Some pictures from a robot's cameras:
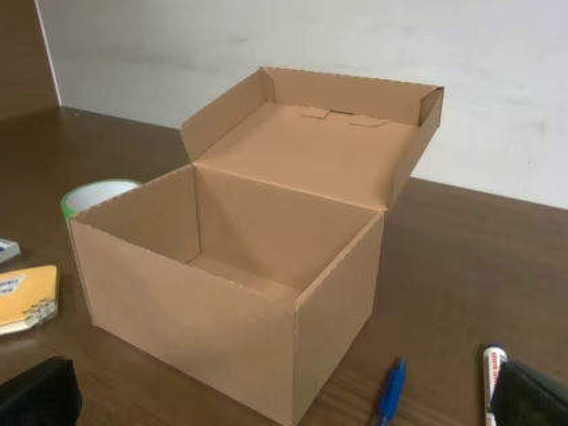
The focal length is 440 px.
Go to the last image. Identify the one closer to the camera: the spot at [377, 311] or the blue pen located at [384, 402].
The blue pen located at [384, 402].

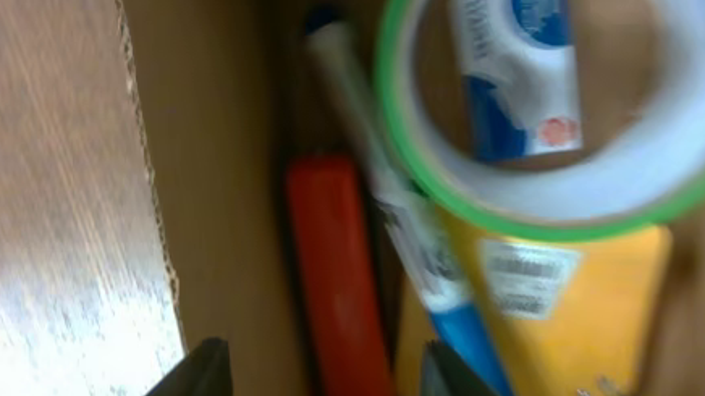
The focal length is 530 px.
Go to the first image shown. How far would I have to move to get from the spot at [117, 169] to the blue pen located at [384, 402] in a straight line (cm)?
53.1 centimeters.

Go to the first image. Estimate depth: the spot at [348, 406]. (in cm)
29.2 centimeters.

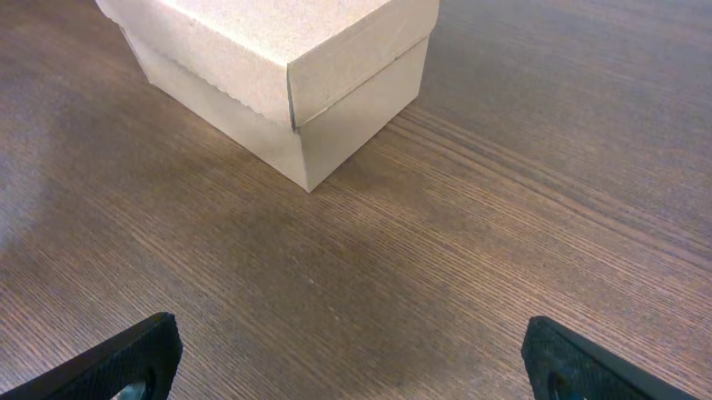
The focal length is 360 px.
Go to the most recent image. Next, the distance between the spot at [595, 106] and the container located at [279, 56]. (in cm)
27.5 centimeters.

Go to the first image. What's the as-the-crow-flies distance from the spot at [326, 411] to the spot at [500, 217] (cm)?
36.0 centimeters.

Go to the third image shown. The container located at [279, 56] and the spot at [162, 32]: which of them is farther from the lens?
The spot at [162, 32].

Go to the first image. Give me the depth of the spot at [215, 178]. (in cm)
40.4 centimeters.

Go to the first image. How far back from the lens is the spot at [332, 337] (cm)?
29.2 centimeters.

